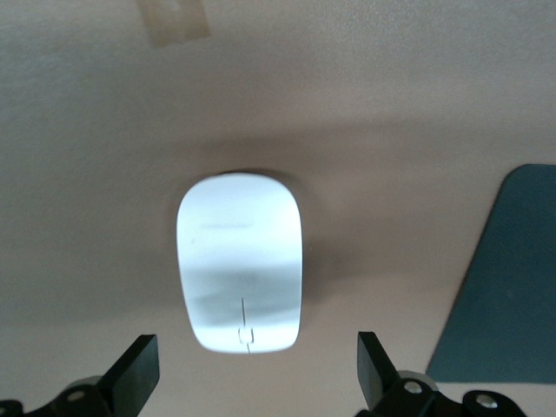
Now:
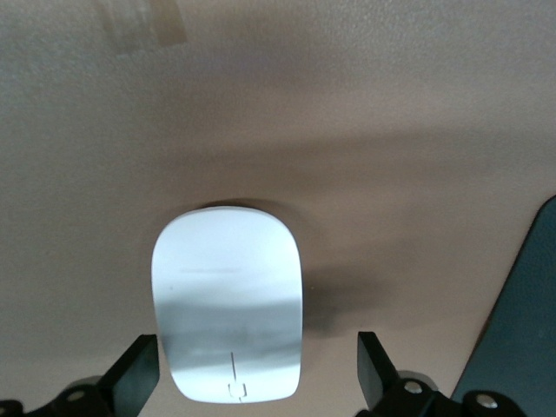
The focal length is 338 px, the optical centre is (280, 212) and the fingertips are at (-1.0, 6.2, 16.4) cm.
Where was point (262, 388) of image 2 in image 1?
[267, 337]
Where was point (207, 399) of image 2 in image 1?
[220, 348]
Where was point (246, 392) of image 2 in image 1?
[253, 338]
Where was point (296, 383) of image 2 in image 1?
[295, 336]
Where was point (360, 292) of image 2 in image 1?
[352, 258]
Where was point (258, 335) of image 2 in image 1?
[265, 290]
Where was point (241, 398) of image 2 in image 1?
[249, 345]
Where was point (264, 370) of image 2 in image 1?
[269, 324]
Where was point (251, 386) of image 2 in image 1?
[258, 335]
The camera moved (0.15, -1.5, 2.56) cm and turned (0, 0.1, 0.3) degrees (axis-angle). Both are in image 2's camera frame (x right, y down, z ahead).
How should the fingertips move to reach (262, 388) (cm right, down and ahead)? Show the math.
Same point in image 1: (267, 337)
Lens distortion: small
With the camera's turn undone = (267, 337) rotated by (0, -0.1, -0.3) degrees = (267, 337)
Shift in y = 337 - 388 = -51 px
Pixels from centre = 337 - 212 = 125 px
Depth = (focal length · move down - pixels from centre · move ahead) / shift = (338 · (-1.5) - 125 · 2.56) / (-51) = (-507 - 320) / (-51) = -827 / (-51) = 16.2 cm
Right of the camera = (x - centre x) · depth / focal length = (262 - 280) · 16.2 / 338 = -0.9 cm
Down from the camera = (y - centre y) · depth / focal length = (388 - 212) · 16.2 / 338 = 8.4 cm
Offset = (right, down, depth) - fingertips = (-0.9, 8.4, 16.2) - (-1.0, 6.2, 16.4) = (0.1, 2.2, -0.2) cm
Between the fingers? no
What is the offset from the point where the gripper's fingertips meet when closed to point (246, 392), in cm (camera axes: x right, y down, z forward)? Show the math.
Same point in image 1: (253, 338)
Lens distortion: small
With the camera's turn undone = (253, 338) rotated by (0, -0.1, -0.3) degrees = (253, 338)
Shift in y = 338 - 392 = -54 px
Pixels from centre = 338 - 212 = 126 px
Depth = (focal length · move down - pixels from centre · move ahead) / shift = (338 · (-1.5) - 126 · 2.56) / (-54) = (-507 - 322.56) / (-54) = -829.56 / (-54) = 15.4 cm
Right of the camera = (x - centre x) · depth / focal length = (246 - 280) · 15.4 / 338 = -1.5 cm
Down from the camera = (y - centre y) · depth / focal length = (392 - 212) · 15.4 / 338 = 8.2 cm
Offset = (right, down, depth) - fingertips = (-1.5, 8.2, 15.4) - (-1.0, 6.2, 16.4) = (-0.5, 2.0, -1.0) cm
Between the fingers? no
